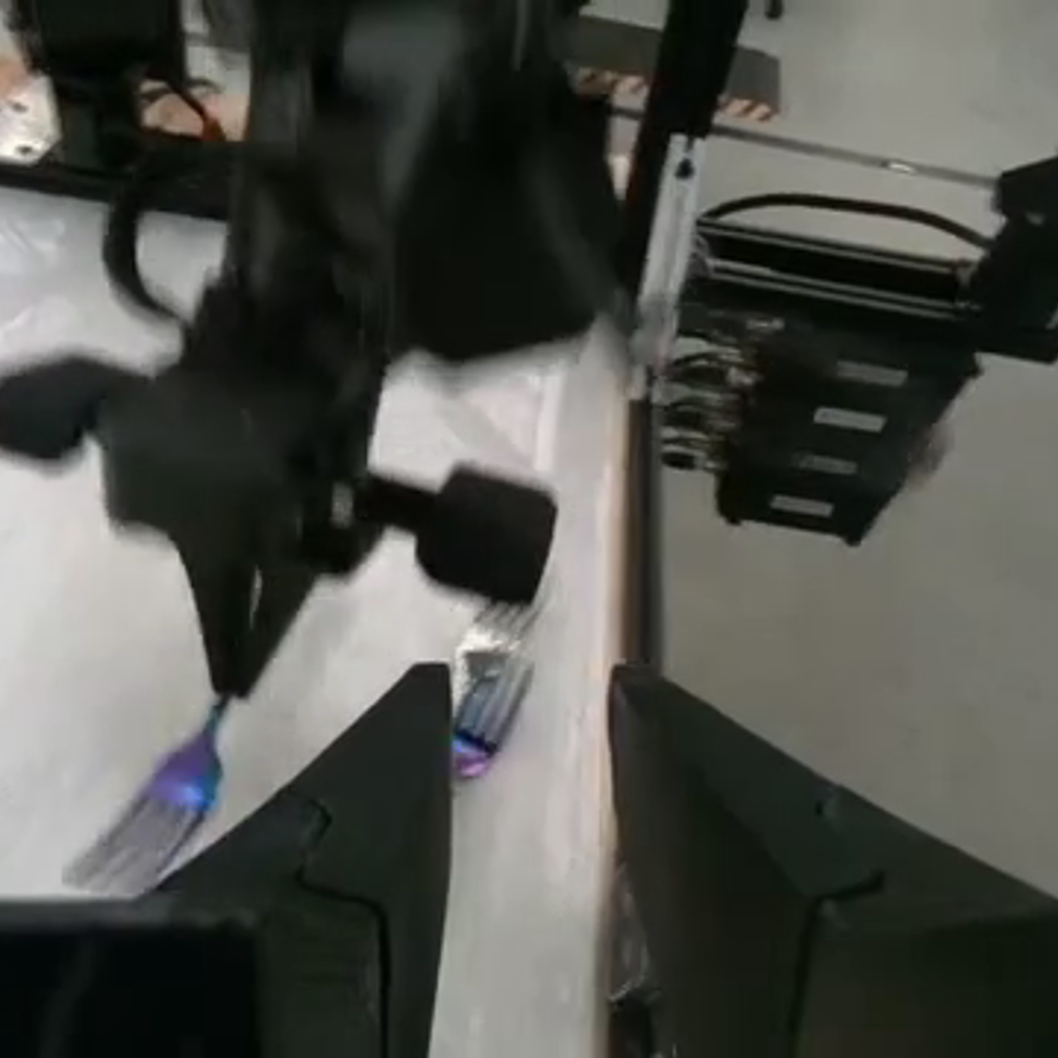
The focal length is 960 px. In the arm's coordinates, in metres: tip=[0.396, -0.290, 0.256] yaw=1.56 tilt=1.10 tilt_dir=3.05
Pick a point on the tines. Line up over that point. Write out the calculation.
Tines: at (130, 847)
Going straight down, the gripper lands: below the picture
Error right in the picture ≈ -0.088 m
Error up in the picture ≈ 0.092 m
Picture right, in the arm's axes = (cos(yaw), sin(yaw)) = (cos(1.56), sin(1.56)) = (0.011, 1.000)
Picture up, in the arm's axes = (-sin(yaw), cos(yaw)) = (-1.000, 0.011)
Move = error right × picture right + error up × picture up = -0.088 × (0.011, 1.000) + 0.092 × (-1.000, 0.011) = (-0.093, -0.087) m
New position = tip + move = (0.396, -0.290) + (-0.093, -0.087) = (0.303, -0.377) m
Distance to move = √((-0.093)² + (-0.087)²) = 0.127 m
Lined up before the move (within 0.02 m)? 0.127 ≥ 0.02, so no
